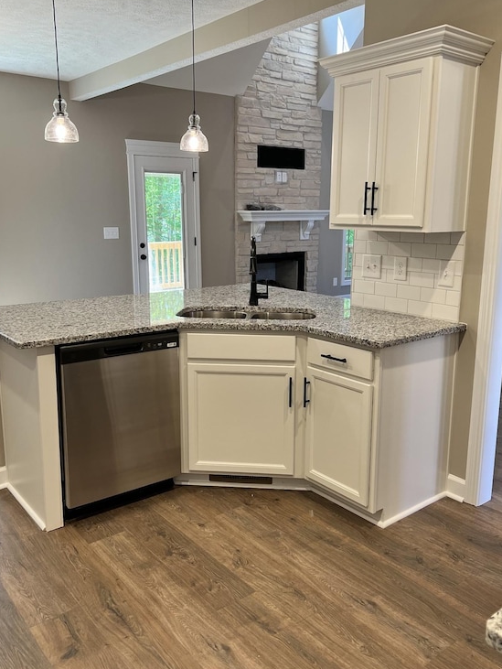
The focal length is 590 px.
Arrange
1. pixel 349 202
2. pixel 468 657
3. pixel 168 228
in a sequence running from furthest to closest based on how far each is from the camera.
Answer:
1. pixel 168 228
2. pixel 349 202
3. pixel 468 657

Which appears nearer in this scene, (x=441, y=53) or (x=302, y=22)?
(x=441, y=53)

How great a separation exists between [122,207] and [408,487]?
450 cm

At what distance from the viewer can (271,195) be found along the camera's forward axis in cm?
715

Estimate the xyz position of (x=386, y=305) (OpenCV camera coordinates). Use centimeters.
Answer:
(73, -16, 320)

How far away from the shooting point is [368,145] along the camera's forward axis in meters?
2.81

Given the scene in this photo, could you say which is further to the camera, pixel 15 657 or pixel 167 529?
pixel 167 529

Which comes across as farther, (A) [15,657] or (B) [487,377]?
(B) [487,377]

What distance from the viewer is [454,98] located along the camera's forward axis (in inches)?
102

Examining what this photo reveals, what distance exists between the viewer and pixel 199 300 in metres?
3.43

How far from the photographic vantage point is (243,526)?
268 cm

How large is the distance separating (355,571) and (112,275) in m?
4.62

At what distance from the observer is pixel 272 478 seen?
10.1 ft

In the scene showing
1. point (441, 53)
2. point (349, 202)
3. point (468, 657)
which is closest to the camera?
point (468, 657)

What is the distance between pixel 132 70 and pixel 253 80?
7.10ft

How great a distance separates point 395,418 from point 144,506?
50.2 inches

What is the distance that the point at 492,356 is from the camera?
9.10 ft

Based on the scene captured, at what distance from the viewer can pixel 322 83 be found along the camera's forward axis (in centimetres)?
735

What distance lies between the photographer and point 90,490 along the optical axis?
273cm

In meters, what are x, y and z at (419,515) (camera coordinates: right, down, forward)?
(0.79, 0.85, 2.78)

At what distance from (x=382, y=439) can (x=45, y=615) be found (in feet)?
4.89

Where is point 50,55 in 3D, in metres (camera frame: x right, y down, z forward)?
(-1.61, -2.24, 4.80)

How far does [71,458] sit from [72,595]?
613mm
